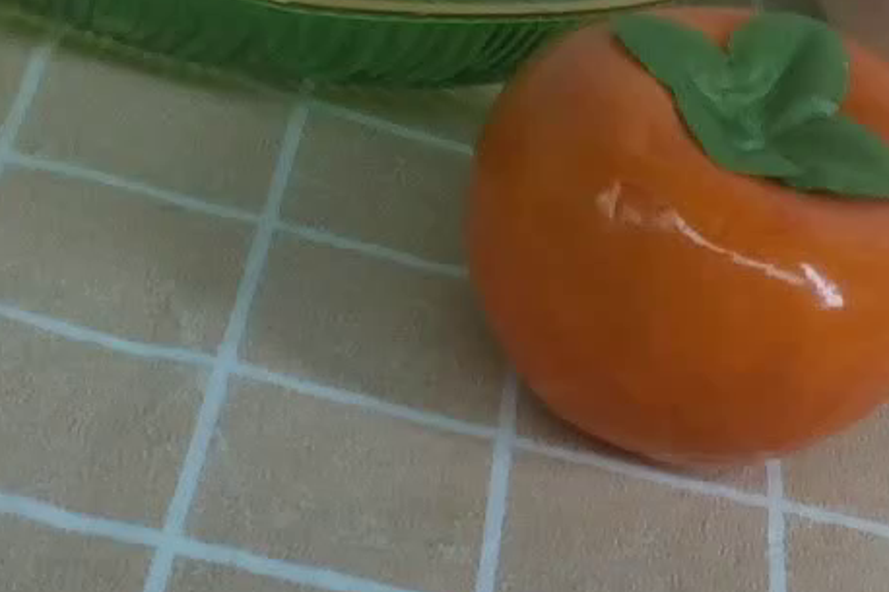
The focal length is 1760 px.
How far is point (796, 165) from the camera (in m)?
0.272
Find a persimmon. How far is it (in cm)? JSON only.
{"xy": [717, 235], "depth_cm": 26.0}
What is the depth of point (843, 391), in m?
0.273
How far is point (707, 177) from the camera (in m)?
0.263
